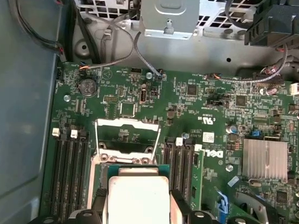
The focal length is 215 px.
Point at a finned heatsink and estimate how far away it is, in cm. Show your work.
Location: (266, 159)
Opposite edges: (243, 158), (287, 161)
Size in the image = √((287 - 243)² + (161 - 158)²) = 44 px
Real size ≈ 4.6 cm
Depth = focal length × real size / size in the image = 215 × 4.6 / 44 = 22.5 cm
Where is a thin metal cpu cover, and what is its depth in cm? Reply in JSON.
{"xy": [127, 122], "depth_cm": 24.3}
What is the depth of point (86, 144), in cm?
24.6
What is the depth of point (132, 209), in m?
0.145
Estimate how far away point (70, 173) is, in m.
0.244
